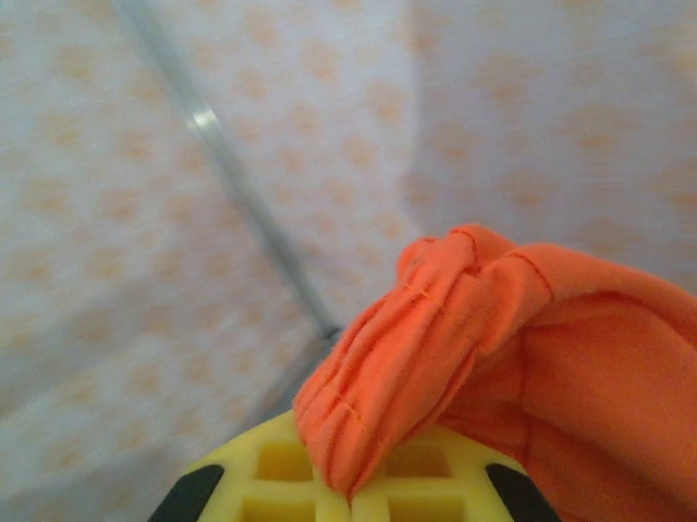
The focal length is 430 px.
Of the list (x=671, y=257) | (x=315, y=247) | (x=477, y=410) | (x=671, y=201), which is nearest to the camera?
(x=477, y=410)

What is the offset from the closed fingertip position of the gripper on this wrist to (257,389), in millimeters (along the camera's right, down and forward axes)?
(-194, 234, 770)

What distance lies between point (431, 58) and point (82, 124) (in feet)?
1.605

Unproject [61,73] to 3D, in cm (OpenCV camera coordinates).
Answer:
(-39.4, -24.9, 56.9)

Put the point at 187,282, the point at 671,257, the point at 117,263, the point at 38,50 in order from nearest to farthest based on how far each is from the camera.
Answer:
the point at 671,257 < the point at 38,50 < the point at 117,263 < the point at 187,282

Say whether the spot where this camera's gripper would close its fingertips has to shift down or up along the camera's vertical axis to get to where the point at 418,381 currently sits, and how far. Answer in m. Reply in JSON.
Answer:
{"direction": "up", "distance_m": 0.017}

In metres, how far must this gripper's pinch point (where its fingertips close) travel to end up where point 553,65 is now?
0.376

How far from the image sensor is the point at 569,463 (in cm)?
10.1

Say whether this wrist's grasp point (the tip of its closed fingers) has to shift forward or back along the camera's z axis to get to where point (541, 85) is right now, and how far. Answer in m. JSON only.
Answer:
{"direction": "forward", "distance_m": 0.284}

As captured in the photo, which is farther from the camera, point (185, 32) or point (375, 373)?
point (185, 32)

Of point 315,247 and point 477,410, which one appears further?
point 315,247

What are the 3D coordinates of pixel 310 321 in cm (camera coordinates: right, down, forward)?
(-9.4, 14.3, 95.0)

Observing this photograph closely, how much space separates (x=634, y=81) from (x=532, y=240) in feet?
0.656

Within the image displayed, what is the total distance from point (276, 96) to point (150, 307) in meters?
0.391

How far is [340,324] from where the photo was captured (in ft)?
3.088

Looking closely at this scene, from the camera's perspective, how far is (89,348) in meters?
0.631

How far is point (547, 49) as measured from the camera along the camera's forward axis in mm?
356

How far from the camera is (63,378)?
0.610 m

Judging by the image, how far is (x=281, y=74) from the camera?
55.7 cm

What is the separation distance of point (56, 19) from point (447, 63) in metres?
0.522

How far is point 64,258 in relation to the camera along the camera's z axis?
0.595 m

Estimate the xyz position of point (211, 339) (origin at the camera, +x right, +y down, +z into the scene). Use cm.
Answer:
(-25.8, 15.1, 77.7)

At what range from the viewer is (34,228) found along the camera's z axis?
56.5cm

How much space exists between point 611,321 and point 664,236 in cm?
39.0

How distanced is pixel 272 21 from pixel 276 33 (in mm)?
14

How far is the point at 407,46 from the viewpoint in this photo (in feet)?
1.406

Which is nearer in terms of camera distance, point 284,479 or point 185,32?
point 284,479
